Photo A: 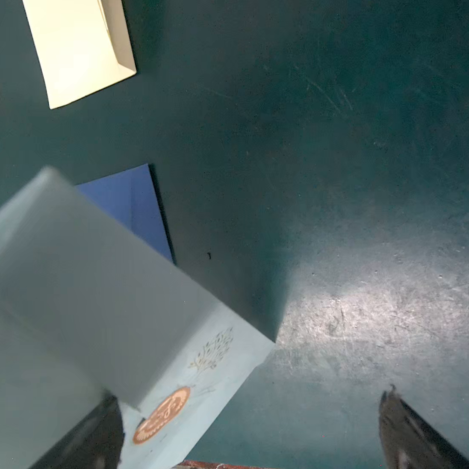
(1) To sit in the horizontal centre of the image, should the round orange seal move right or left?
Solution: Right.
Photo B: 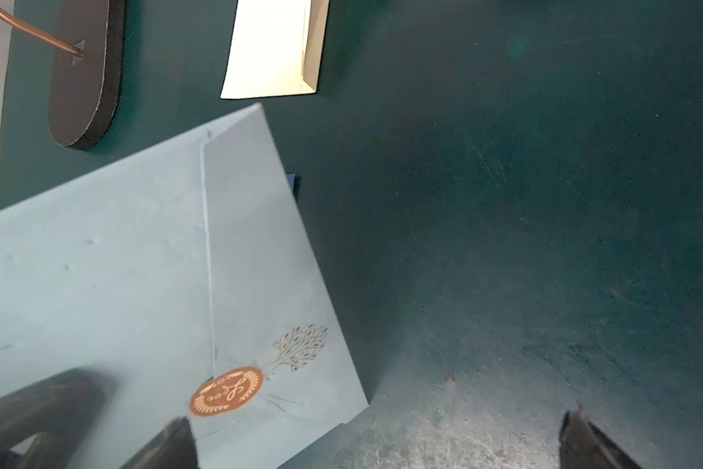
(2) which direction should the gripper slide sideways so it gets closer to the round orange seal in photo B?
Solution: Left.
